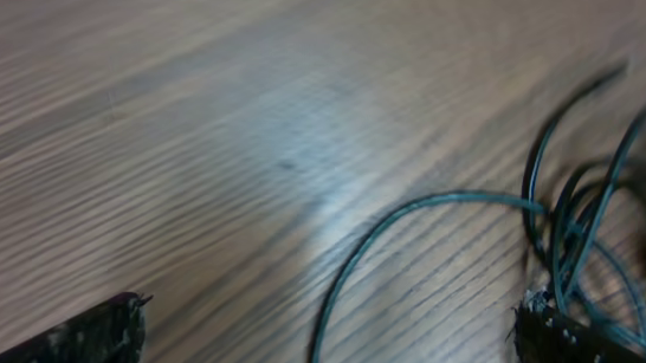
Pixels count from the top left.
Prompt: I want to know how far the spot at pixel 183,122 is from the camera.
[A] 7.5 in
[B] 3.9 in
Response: [A] 7.5 in

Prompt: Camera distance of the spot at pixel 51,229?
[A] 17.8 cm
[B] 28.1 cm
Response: [A] 17.8 cm

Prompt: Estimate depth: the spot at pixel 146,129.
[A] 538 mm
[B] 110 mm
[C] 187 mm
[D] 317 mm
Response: [C] 187 mm

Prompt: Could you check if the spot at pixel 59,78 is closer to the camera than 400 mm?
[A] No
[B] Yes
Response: [B] Yes

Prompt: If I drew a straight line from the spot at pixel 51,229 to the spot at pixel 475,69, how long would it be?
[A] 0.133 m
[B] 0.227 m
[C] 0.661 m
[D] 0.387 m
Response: [B] 0.227 m

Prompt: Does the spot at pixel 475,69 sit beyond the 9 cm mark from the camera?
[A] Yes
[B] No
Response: [A] Yes

